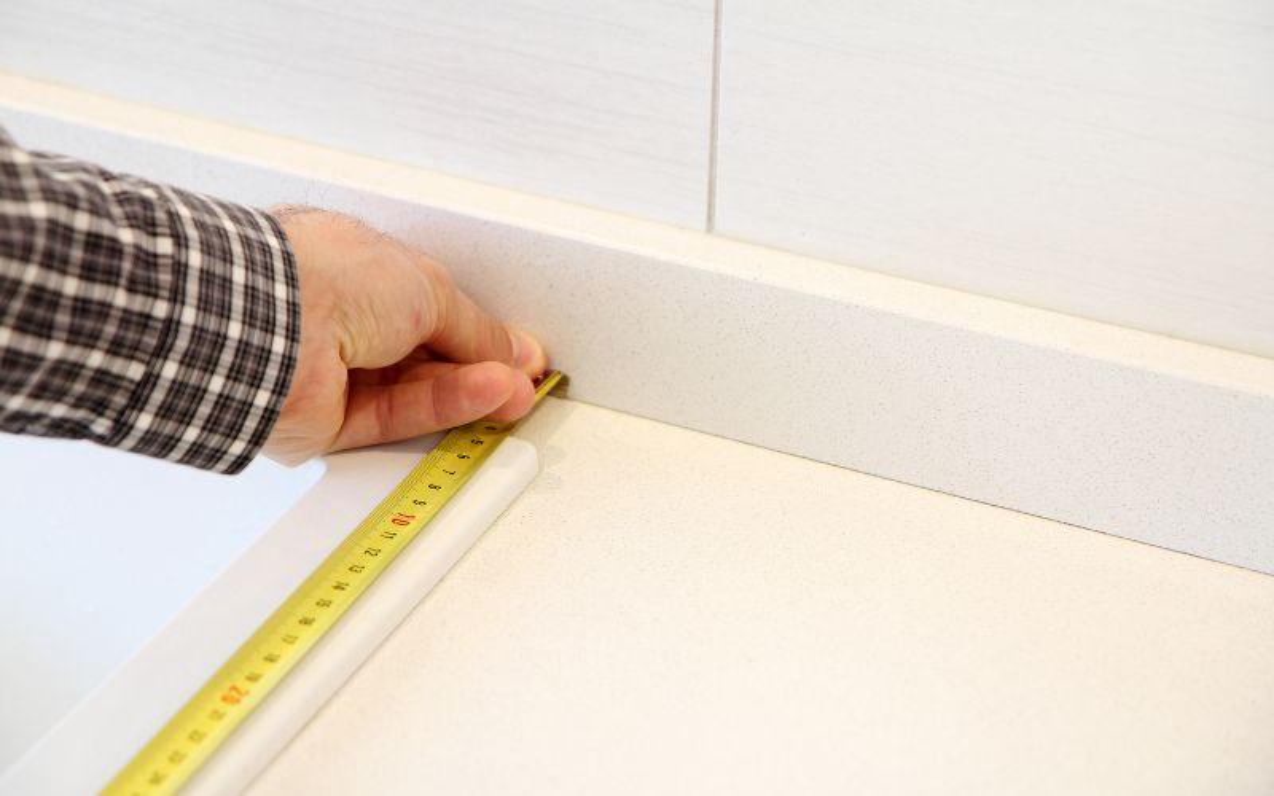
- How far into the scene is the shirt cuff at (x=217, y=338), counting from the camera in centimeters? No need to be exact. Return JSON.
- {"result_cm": 81}
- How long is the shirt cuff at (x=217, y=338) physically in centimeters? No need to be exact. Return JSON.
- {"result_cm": 10}
